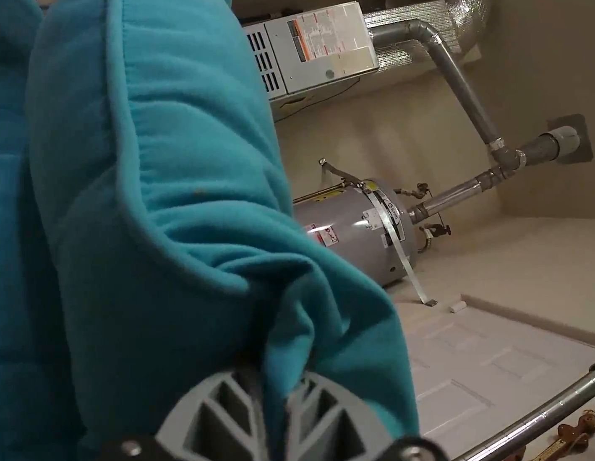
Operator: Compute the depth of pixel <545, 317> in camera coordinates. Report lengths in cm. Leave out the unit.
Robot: 153.2
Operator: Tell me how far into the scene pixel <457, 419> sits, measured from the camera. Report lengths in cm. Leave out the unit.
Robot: 118.9
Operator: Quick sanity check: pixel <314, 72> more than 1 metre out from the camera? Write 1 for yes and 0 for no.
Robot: 1
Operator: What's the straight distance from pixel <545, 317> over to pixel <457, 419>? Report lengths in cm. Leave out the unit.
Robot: 63.5
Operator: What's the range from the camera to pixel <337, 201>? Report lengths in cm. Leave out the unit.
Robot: 223.9
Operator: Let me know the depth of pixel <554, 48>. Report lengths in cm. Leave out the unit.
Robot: 225.6
